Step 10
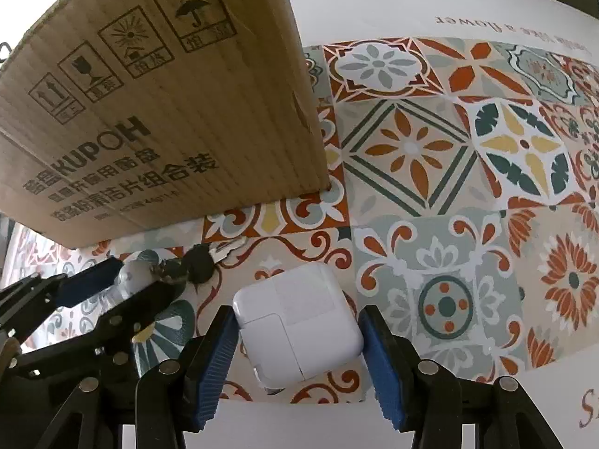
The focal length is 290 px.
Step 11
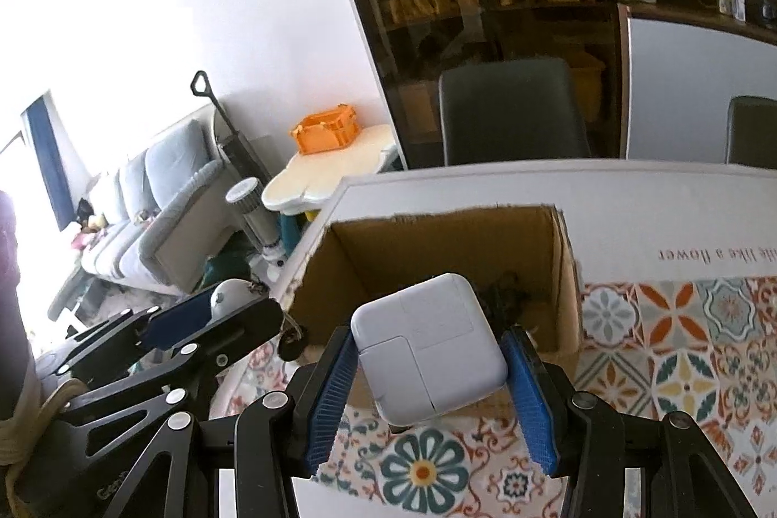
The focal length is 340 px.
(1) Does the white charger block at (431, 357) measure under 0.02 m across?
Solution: no
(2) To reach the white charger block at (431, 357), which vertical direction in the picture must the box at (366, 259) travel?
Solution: down
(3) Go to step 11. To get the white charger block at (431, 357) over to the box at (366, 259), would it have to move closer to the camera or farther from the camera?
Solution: farther
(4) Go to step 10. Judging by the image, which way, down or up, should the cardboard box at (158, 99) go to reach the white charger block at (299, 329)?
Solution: down
